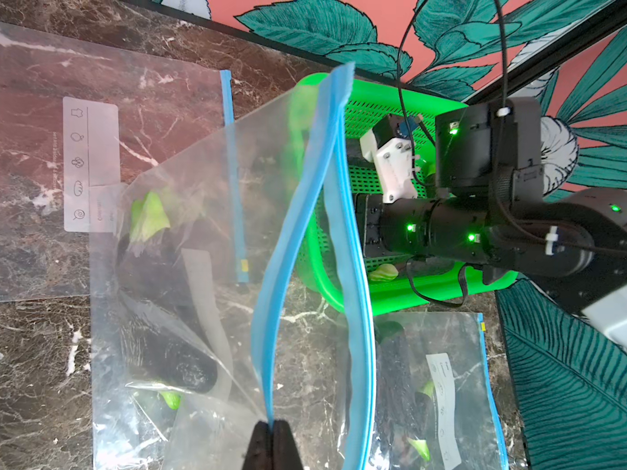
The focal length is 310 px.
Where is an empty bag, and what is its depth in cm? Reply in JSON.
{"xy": [8, 164], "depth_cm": 29.8}
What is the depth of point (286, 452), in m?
0.08
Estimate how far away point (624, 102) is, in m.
0.50
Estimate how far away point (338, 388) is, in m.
0.41
